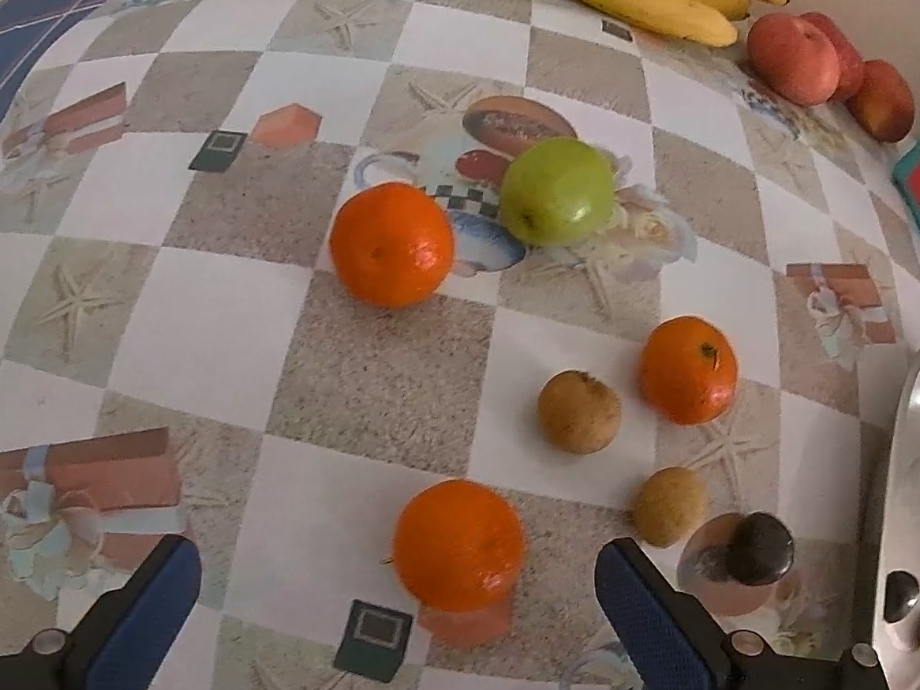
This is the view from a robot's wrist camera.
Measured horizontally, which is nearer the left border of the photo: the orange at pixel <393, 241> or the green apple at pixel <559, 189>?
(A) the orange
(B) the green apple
(A) the orange
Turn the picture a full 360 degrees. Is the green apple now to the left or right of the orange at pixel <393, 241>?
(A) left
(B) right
(B) right
